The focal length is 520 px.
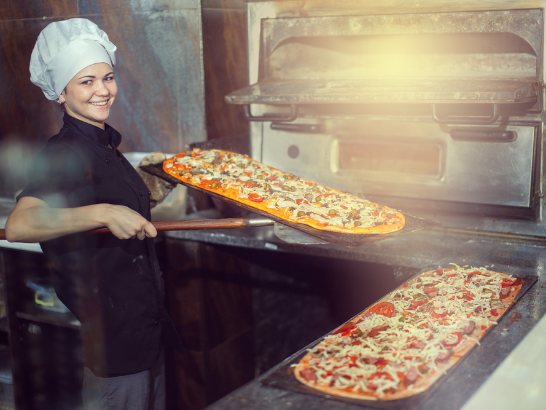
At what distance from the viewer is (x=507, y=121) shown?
89.8 inches

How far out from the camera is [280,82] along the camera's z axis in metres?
2.73

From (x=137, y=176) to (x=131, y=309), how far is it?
52 centimetres

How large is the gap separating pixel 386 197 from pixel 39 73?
66.1 inches

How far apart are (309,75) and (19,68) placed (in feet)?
5.41

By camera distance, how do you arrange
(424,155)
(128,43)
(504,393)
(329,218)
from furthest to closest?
(128,43) → (424,155) → (329,218) → (504,393)

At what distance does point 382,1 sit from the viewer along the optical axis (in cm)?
246

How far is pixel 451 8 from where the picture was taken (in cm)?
230

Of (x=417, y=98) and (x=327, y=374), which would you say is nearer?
(x=327, y=374)

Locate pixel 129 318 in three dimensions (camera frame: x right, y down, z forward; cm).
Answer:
(-53, 42, 187)

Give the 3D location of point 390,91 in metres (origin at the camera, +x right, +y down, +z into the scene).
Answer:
(0.50, -0.48, 2.17)

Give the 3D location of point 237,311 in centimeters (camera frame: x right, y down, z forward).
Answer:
(-21, 63, 307)

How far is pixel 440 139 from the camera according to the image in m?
2.43

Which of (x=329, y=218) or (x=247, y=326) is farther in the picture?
(x=247, y=326)

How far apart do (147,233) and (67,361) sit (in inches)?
63.1

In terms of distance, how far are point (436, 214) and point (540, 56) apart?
2.72 ft

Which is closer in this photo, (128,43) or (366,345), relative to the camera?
(366,345)

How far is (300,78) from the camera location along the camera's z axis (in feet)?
9.11

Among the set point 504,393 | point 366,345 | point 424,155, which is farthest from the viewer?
point 424,155

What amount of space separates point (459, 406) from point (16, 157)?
2.92 metres

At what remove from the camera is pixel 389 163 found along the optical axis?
261cm

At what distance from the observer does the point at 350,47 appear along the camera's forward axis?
8.85 ft

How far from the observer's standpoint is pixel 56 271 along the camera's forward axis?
5.88 ft
